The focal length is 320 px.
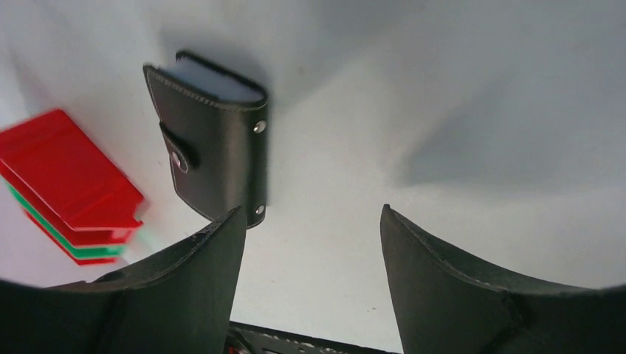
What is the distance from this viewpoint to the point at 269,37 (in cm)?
14.9

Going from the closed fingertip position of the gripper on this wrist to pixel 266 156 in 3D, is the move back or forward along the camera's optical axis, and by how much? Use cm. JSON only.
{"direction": "forward", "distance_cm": 4.7}

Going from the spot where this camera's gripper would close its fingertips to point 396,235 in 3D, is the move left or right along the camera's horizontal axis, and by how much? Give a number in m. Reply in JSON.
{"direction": "right", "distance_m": 0.032}

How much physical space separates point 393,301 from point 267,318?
0.327 metres

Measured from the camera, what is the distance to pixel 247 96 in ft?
0.533

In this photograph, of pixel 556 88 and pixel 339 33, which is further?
pixel 339 33

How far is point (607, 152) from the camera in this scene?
0.102 metres

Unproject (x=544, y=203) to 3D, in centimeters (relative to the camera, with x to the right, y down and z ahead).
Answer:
(8.9, 1.0, 12.3)

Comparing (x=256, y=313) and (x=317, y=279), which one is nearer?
(x=317, y=279)

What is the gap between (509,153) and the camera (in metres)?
0.119

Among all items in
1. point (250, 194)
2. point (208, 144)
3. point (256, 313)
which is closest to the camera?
point (208, 144)

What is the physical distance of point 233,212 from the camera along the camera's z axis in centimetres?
13.0

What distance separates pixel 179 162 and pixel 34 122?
275mm

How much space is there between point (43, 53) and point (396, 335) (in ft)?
1.367

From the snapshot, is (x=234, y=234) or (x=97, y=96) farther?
(x=97, y=96)

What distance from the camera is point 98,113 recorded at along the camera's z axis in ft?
1.047

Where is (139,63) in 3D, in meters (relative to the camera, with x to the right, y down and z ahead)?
(-0.125, -0.081, 0.223)

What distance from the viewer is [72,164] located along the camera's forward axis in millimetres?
359

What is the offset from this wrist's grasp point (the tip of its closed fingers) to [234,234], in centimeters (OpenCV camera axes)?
(-3.1, 0.6, -2.3)

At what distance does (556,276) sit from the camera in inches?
5.48

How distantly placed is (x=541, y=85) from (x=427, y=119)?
0.040 meters

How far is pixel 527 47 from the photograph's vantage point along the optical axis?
0.097m

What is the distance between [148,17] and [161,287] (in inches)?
7.21

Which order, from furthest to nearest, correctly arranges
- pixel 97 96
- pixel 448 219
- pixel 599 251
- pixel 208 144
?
pixel 97 96 > pixel 208 144 > pixel 448 219 > pixel 599 251

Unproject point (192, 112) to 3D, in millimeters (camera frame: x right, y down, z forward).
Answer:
(-66, -35, 170)

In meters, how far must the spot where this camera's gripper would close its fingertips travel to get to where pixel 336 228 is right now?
0.063

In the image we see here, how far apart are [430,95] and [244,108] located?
0.087m
